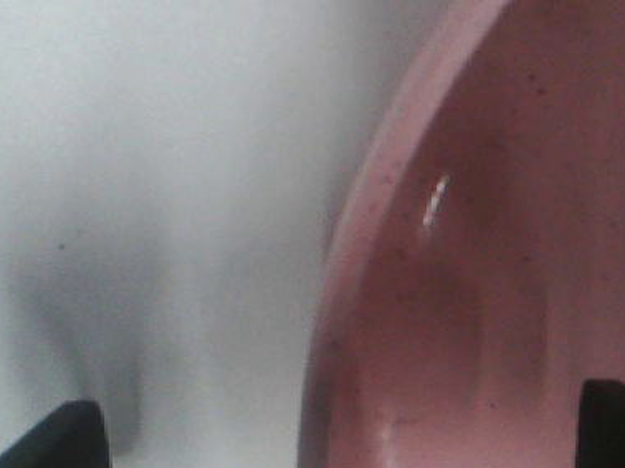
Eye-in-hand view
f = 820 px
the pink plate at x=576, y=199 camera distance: 4.9 inches
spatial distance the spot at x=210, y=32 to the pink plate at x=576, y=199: 2.3 inches
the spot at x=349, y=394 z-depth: 5.0 inches
